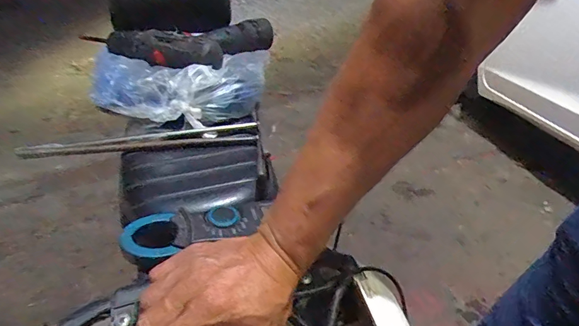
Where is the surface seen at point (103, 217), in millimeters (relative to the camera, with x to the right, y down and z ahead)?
(-650, 190, 1404)

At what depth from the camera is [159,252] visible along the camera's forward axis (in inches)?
13.42

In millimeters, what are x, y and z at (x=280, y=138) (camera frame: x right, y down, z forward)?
(-10, -30, 495)

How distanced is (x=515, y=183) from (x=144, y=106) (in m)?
1.690

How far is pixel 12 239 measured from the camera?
4.345 feet

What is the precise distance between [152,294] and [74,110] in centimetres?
174.4

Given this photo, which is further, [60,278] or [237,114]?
[60,278]

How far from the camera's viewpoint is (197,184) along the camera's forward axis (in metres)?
0.433

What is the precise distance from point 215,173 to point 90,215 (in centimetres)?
113.9

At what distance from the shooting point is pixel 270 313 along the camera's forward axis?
0.932 feet

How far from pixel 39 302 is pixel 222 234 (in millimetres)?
1030

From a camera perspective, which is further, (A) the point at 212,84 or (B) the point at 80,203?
(B) the point at 80,203

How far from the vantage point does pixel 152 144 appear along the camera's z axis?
0.475m

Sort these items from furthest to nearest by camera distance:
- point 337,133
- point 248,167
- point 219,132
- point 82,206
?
point 82,206, point 219,132, point 248,167, point 337,133

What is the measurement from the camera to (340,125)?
276mm

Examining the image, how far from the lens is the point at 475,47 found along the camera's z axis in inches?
9.64

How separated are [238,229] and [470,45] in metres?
0.237

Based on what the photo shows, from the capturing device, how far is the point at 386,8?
24.2 centimetres

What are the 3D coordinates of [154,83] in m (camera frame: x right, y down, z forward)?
(-0.159, -0.095, 0.477)

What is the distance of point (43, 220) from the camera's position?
4.418 feet

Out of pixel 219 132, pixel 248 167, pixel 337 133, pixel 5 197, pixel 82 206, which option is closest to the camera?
pixel 337 133

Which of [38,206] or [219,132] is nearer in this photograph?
[219,132]

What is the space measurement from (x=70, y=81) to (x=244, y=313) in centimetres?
216.3
